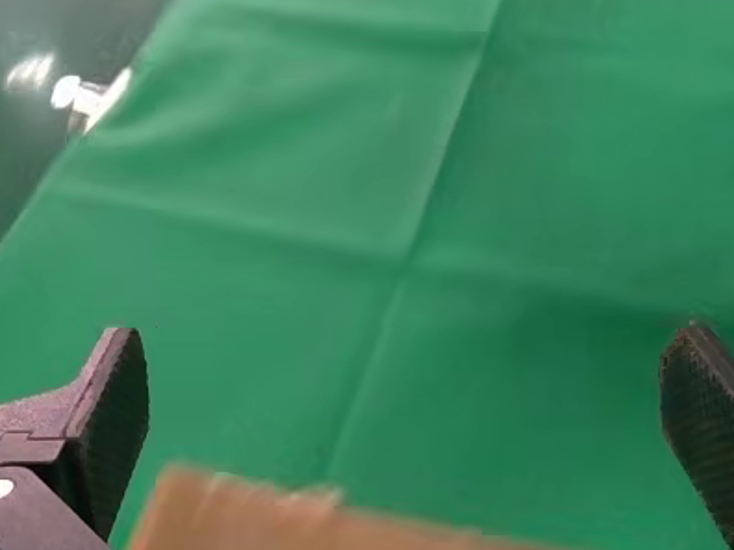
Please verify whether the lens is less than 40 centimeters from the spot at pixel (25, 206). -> No
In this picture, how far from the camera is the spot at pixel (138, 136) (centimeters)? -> It's roughly 68.1 centimeters from the lens.
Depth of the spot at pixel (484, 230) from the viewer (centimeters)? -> 62.1 centimeters from the camera.
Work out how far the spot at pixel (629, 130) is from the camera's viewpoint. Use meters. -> Depth: 0.674 meters.
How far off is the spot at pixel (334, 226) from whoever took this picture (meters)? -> Maybe 0.624 meters.
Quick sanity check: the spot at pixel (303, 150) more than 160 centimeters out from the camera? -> No
